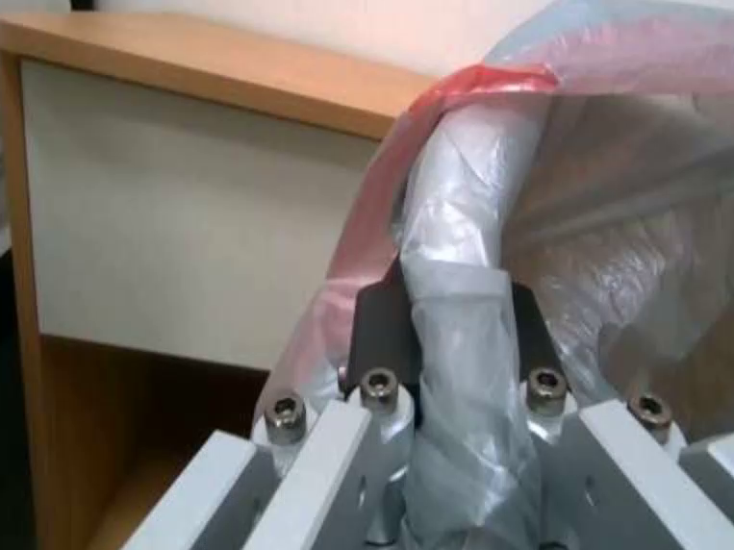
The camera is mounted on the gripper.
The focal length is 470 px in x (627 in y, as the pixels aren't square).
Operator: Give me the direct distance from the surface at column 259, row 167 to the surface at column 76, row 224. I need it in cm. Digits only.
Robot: 12.2
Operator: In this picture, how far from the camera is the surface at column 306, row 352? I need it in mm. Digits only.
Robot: 128
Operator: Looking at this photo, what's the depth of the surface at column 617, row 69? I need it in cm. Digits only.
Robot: 9.1
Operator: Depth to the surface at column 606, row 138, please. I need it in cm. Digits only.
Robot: 12.1
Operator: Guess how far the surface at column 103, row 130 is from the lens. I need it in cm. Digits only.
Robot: 29.1
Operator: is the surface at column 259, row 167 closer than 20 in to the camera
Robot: yes
